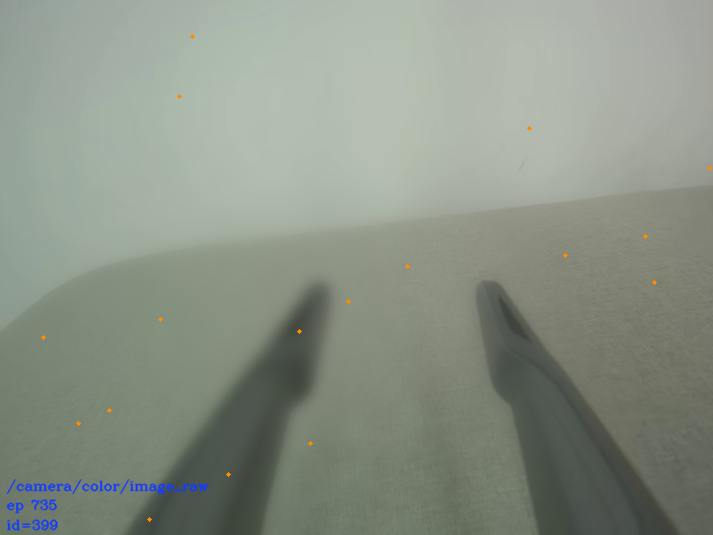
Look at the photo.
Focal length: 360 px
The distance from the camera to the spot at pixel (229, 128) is 50.3 cm.
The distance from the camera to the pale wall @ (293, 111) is 49.3 cm.
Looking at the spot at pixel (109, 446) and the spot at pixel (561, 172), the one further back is the spot at pixel (561, 172).
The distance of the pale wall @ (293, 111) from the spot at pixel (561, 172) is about 40.4 cm.
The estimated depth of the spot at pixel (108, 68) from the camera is 46.9 cm.
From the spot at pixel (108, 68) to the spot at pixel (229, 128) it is 15.0 cm.
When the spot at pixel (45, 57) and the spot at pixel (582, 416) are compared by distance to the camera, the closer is the spot at pixel (582, 416).
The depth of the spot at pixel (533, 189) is 55.0 cm.
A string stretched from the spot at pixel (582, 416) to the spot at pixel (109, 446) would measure 23.1 cm.
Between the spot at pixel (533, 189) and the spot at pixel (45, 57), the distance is 66.5 cm.
